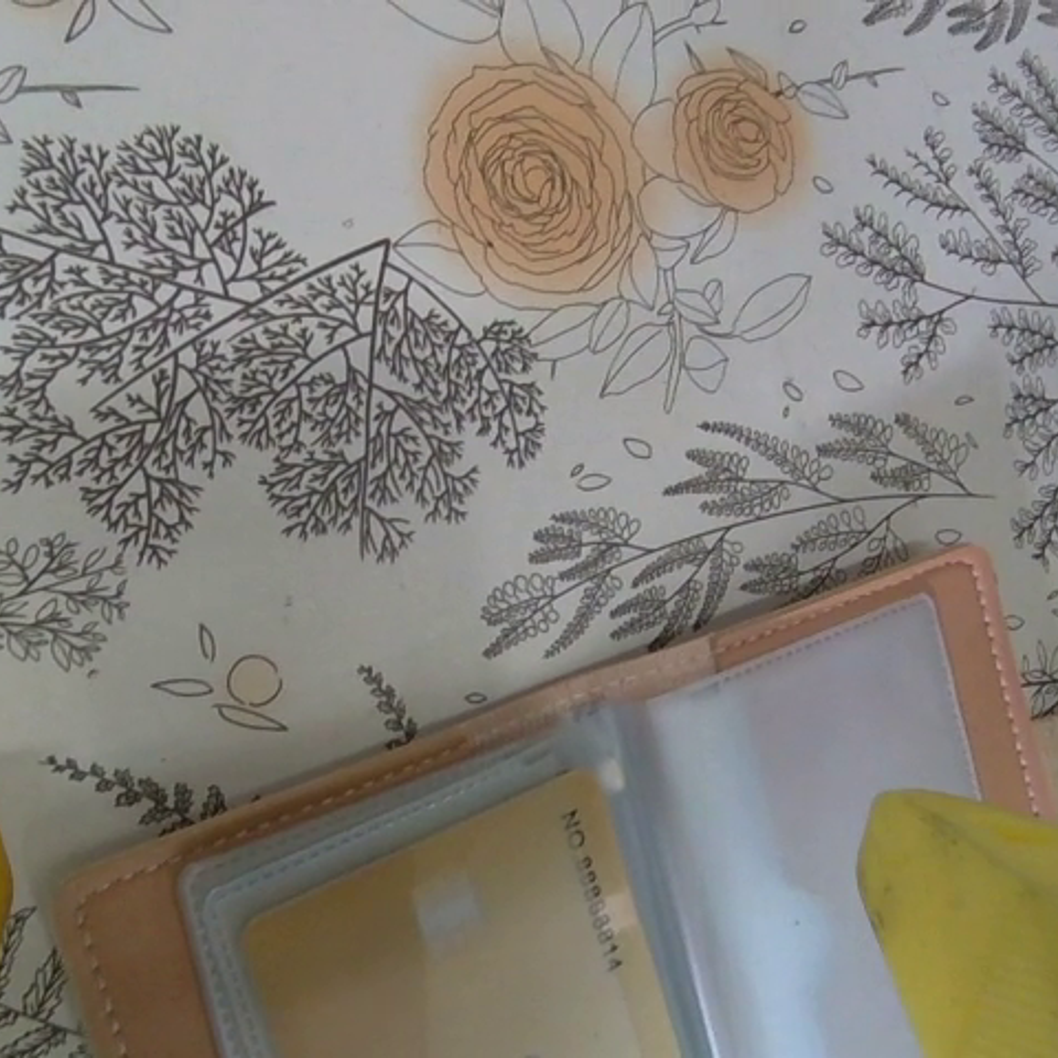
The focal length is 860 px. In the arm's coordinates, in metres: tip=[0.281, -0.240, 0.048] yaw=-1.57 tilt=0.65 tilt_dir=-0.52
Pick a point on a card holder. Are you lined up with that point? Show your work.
Card holder: pixel (759, 761)
Spot straight below the gripper: (366, 800)
Gap right in the image: about 0.064 m
Gap up in the image: about 0.001 m
Image right, in the arm's axes = (cos(yaw), sin(yaw)) = (cos(-1.57), sin(-1.57)) = (0.001, -1.000)
Image up, in the arm's axes = (-sin(yaw), cos(yaw)) = (1.000, 0.001)
Move = gap right * image right + gap up * image up = 0.064 * (0.001, -1.000) + 0.001 * (1.000, 0.001) = (0.001, -0.064) m
New position = tip + move = (0.281, -0.240) + (0.001, -0.064) = (0.282, -0.304) m
Length of the move = sqrt(0.001^2 + (-0.064)^2) = 0.064 m
Lined up (within 0.02 m)? 0.064 >= 0.02, so no
